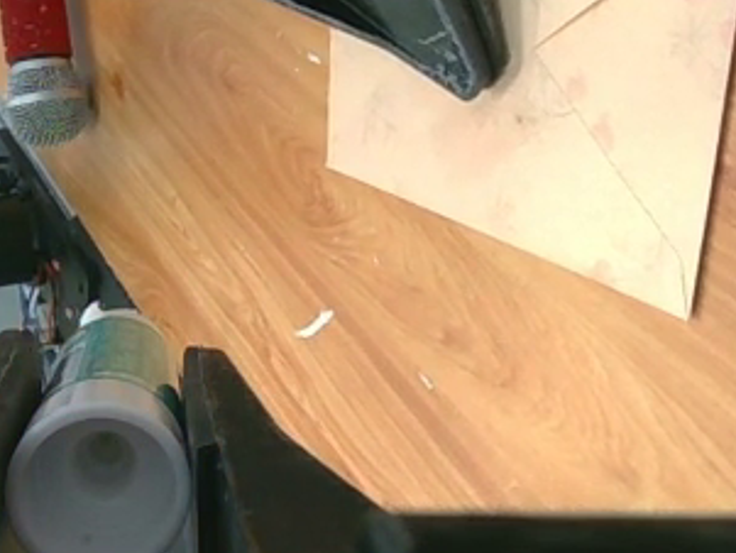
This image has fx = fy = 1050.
Q1. In this picture, how far from the camera is the point at x=235, y=275? Roughly is fine.
A1. 48 centimeters

Q2. In this picture, how far from the camera is the point at x=199, y=226? Roughly is fine.
A2. 50 centimeters

Q3. In this picture, how far from the camera is the point at x=500, y=390? Roughly is fine.
A3. 34 centimeters

Q4. In this picture, how far from the camera is the point at x=732, y=314? Roughly is fine.
A4. 27 centimeters

Q5. In this picture, how far from the camera is the point at x=28, y=534? Roughly is fine.
A5. 11 centimeters

Q6. In this picture, how far from the camera is the point at x=257, y=304? Roughly is fine.
A6. 47 centimeters

Q7. the camera and the point at x=255, y=309 less than 67 centimeters apart?
A7. yes

